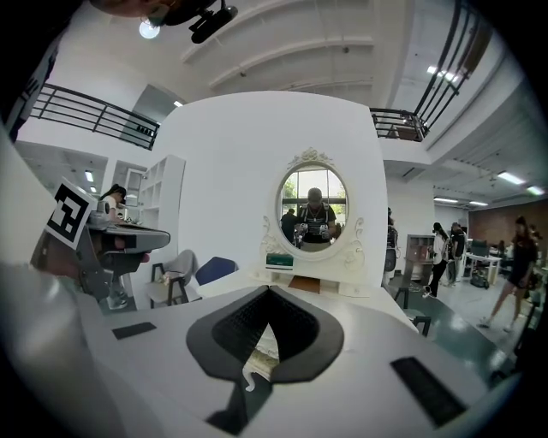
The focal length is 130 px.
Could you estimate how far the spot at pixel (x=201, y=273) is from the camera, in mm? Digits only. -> 1000
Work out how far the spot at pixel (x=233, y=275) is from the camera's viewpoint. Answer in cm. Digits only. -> 82.0
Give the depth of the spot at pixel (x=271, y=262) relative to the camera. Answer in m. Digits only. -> 0.716
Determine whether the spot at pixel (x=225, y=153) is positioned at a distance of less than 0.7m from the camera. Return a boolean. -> False
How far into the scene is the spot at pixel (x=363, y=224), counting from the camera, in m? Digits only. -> 0.643
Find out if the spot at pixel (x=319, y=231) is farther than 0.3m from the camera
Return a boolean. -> True
